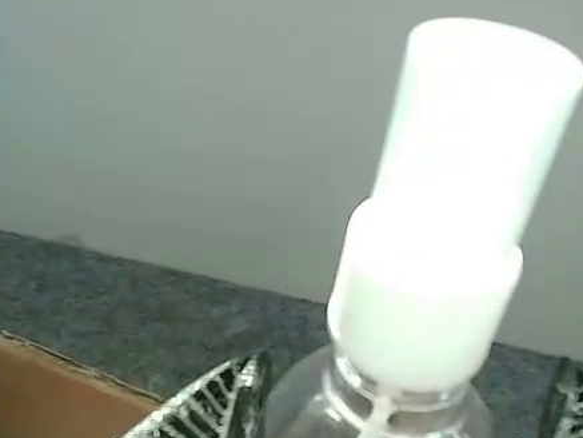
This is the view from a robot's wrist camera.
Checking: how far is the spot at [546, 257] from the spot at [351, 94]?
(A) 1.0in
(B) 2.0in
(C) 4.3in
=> C
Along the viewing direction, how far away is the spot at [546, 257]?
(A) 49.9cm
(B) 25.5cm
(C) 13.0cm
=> B
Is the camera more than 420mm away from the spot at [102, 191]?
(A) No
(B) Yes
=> A
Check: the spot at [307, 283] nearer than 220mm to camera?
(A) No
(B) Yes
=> A
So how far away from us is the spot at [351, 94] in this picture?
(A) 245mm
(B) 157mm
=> A
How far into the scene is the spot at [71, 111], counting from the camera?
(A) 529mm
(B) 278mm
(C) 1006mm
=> B
